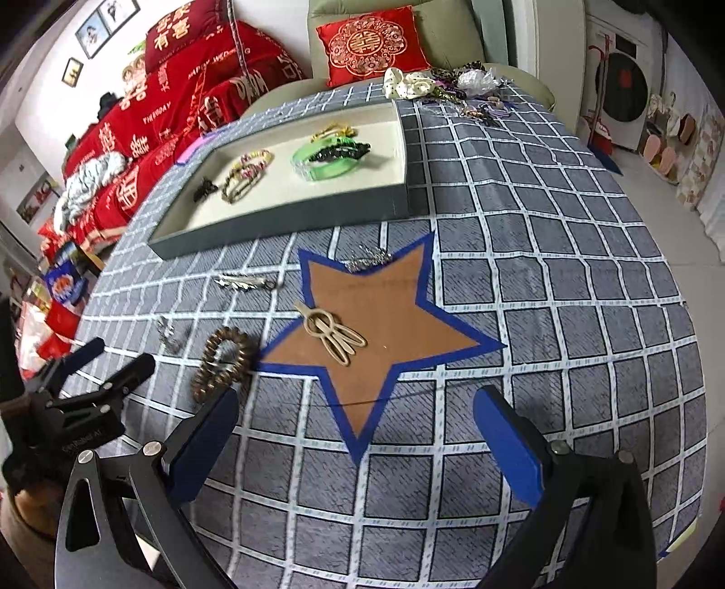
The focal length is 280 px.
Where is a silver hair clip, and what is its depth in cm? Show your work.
Location: (376, 256)
Opposite edges: (346, 262), (386, 251)
Size in the image = √((386 - 346)² + (262 - 251)²) = 41 px
Real size ≈ 3.0 cm
Depth = focal length × real size / size in the image = 280 × 3.0 / 41 = 20.5 cm
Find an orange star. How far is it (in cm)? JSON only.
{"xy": [384, 303], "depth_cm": 17.9}
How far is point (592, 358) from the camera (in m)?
0.124
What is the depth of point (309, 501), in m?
0.129
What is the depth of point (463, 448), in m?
0.125
